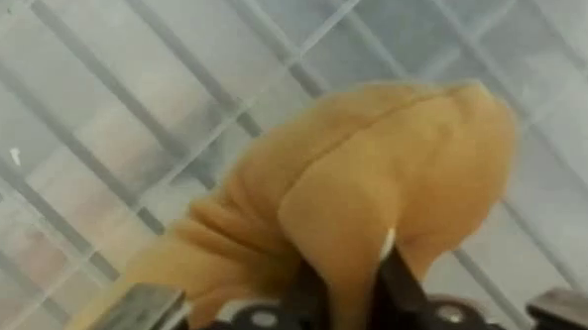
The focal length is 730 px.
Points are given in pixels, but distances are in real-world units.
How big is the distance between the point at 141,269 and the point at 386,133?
63 millimetres

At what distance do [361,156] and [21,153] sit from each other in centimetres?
10.5

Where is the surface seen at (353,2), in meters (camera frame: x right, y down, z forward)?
(0.016, -0.045, 0.208)

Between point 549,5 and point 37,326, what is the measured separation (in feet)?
0.580

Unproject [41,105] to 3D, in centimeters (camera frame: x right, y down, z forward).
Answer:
(-7.2, -1.7, 20.3)

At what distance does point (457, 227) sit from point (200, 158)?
7.8cm

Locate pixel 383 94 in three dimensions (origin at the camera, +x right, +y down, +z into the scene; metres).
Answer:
(0.020, -0.016, 0.168)

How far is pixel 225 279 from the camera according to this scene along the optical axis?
6.33 inches

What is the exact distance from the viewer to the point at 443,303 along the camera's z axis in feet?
0.447

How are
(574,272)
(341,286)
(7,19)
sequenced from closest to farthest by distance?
(341,286), (7,19), (574,272)

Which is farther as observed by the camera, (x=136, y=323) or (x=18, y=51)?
(x=18, y=51)

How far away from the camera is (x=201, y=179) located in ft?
0.697

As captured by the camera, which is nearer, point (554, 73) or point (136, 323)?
point (136, 323)

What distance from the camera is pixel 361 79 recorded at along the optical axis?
8.36 inches

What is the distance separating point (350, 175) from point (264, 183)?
19 millimetres

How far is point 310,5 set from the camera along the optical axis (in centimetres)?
20.6

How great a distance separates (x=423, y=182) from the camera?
16.1 centimetres

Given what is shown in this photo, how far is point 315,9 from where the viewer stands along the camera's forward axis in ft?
0.678

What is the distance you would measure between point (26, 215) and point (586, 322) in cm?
15.3

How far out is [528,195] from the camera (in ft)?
0.739

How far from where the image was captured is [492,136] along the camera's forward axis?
16.7 cm

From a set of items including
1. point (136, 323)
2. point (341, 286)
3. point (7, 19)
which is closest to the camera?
point (136, 323)
